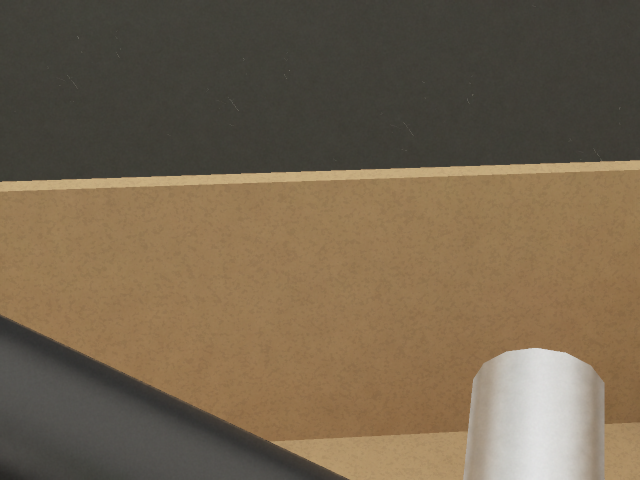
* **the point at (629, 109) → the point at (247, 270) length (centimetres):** 40.6
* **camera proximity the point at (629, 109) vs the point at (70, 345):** point at (70, 345)
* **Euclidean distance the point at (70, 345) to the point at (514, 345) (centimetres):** 10.4
